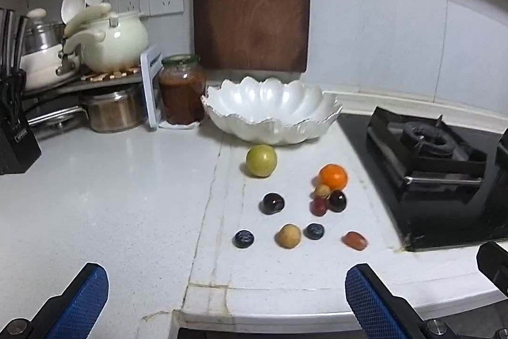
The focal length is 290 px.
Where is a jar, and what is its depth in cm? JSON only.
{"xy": [181, 77], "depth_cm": 56.0}
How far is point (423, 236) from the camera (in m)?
0.312
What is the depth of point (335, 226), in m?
0.353
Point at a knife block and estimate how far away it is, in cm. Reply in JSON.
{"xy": [2, 148], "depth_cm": 45.1}
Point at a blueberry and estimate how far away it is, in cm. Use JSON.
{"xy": [244, 237], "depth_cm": 32.8}
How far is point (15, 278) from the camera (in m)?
0.281
